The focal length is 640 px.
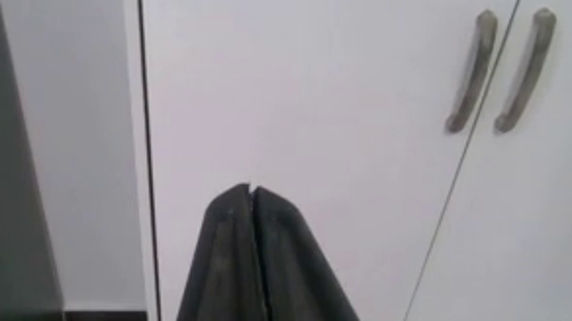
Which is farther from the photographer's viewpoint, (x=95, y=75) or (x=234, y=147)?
(x=95, y=75)

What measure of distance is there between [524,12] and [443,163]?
4.89 inches

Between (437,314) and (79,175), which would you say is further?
(79,175)

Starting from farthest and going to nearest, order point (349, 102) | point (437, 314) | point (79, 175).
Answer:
1. point (79, 175)
2. point (437, 314)
3. point (349, 102)

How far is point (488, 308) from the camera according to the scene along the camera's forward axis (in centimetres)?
64.1

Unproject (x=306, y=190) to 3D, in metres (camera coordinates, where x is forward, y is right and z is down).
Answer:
(0.519, 0.014, 0.025)

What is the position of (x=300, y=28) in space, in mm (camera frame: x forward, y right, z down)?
(429, 7, -82)

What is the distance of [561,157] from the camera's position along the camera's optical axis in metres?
0.528

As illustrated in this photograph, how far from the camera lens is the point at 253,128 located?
473mm

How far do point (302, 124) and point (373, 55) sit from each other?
0.224 feet

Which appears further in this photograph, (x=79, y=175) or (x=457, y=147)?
(x=79, y=175)

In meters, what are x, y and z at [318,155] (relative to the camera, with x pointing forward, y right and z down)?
(0.498, 0.022, -0.002)

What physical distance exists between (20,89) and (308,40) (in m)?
0.444

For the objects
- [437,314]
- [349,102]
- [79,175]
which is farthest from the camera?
[79,175]

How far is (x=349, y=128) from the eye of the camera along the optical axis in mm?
486

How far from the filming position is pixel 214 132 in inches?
18.52

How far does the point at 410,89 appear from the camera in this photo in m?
0.472

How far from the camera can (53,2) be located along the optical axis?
68.4cm

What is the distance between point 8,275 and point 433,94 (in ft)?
1.635

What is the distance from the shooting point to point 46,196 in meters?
0.839

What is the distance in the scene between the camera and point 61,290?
3.119 ft

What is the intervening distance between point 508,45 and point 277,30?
0.509 ft
